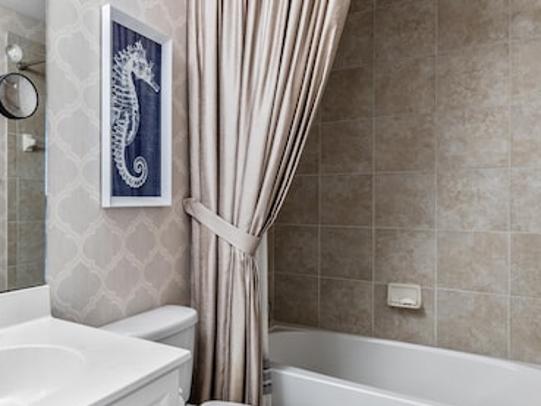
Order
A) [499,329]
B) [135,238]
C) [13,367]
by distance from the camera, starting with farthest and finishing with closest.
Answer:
[499,329], [135,238], [13,367]

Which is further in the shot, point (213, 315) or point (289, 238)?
point (289, 238)

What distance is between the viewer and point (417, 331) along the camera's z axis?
8.04ft

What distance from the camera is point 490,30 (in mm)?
2322

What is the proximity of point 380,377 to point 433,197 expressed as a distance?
3.26 feet

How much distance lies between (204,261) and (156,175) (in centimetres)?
42

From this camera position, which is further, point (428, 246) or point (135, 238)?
point (428, 246)

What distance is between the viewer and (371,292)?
2.53m

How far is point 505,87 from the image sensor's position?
7.53 ft

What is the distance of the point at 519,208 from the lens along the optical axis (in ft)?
7.47

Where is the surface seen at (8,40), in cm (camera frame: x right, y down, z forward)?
(-74, -46, 112)

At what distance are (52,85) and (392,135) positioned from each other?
1.83 m

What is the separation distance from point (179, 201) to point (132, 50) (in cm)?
64

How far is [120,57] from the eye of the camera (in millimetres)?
1476

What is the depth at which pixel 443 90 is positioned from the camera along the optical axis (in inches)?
94.5

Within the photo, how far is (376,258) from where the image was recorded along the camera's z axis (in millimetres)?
2522

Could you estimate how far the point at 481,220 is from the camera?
7.68 feet

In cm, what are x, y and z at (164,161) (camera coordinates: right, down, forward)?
(-43, -17, 169)

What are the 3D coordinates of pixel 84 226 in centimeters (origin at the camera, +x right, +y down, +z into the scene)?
(-62, 8, 134)

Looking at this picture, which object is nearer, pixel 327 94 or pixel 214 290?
pixel 214 290

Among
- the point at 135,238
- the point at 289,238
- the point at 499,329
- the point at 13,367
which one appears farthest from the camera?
the point at 289,238

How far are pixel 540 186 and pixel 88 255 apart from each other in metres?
2.06

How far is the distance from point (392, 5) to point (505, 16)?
54 cm
